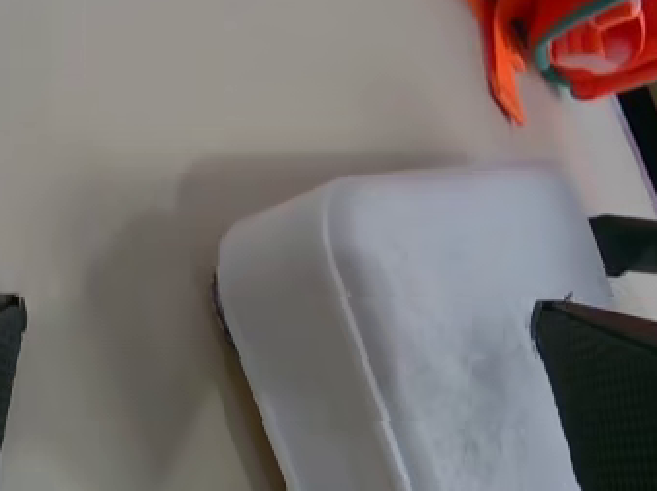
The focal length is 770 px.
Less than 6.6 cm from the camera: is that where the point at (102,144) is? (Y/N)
N
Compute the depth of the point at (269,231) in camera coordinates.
Somewhere near 12.0 cm.
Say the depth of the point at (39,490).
The point at (39,490) sits about 9.2 cm away.
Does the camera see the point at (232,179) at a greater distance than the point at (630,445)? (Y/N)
Y
